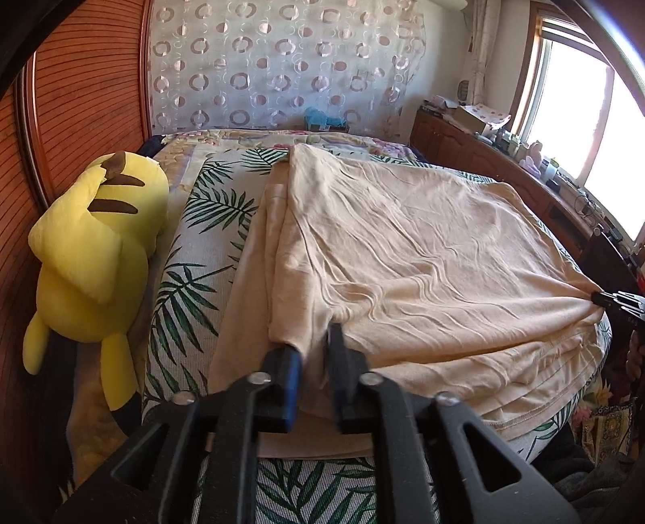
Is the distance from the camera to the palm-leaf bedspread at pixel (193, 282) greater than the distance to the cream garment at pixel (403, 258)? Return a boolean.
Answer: false
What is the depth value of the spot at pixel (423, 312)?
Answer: roughly 6.2 in
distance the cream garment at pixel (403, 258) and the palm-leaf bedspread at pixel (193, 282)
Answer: roughly 6.5 in
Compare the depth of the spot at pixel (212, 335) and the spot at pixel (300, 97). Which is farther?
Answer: the spot at pixel (300, 97)
